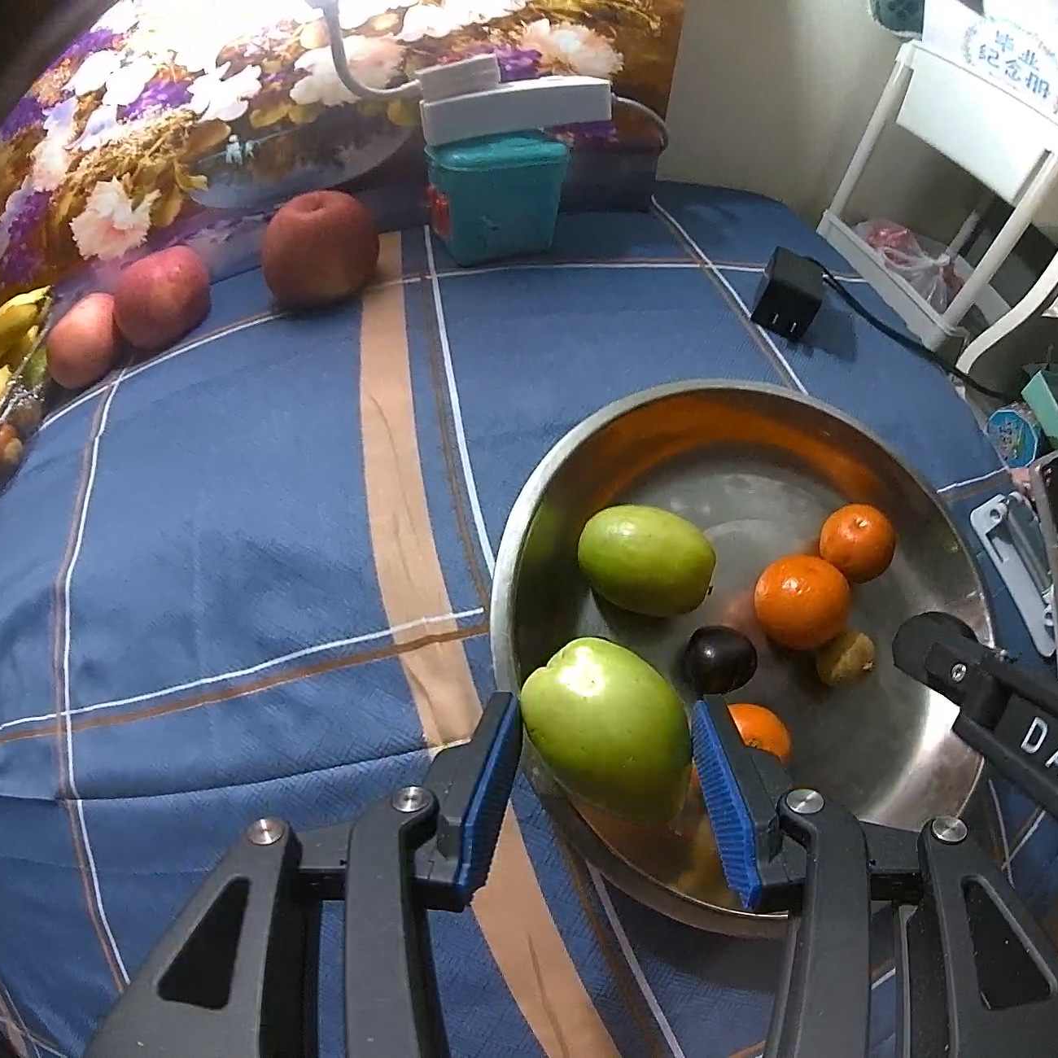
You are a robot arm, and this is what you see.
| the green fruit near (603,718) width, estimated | 3.5 centimetres |
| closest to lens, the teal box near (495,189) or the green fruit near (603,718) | The green fruit |
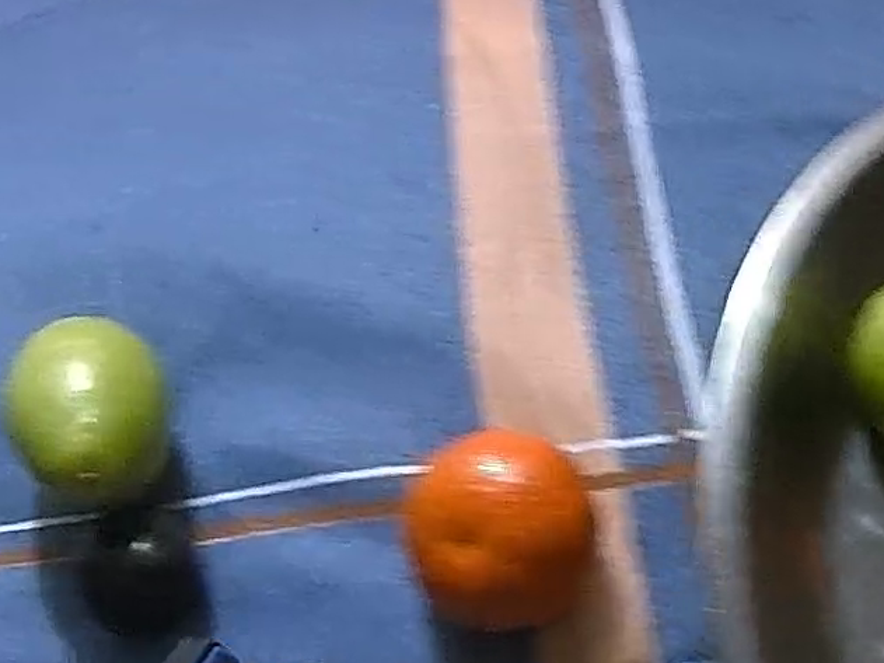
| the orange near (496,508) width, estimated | 3.4 centimetres |
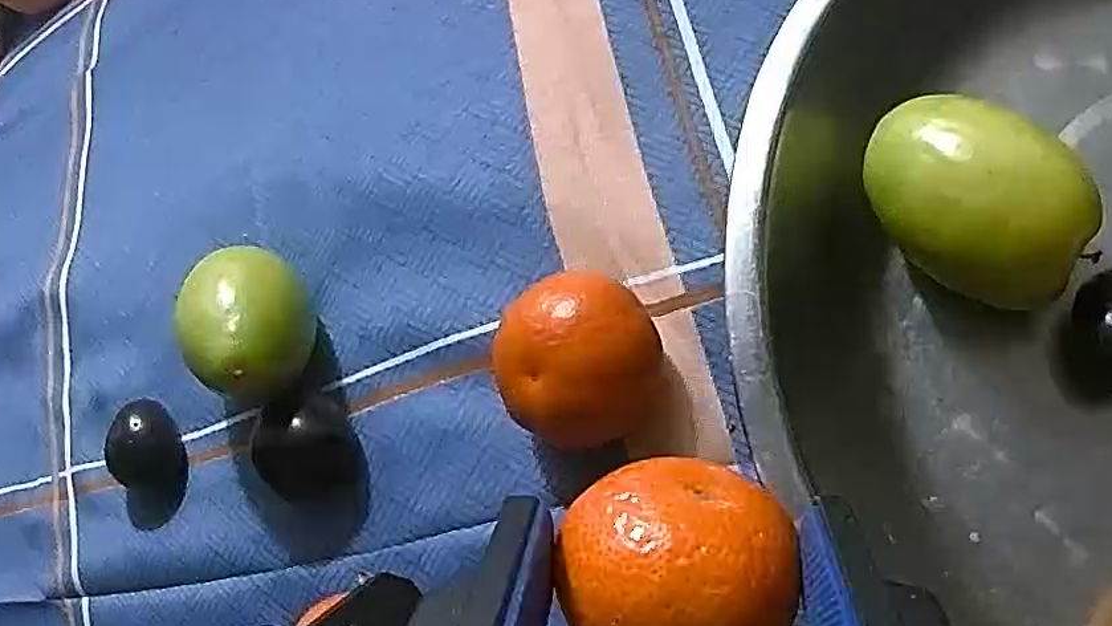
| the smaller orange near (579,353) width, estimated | 3.5 centimetres |
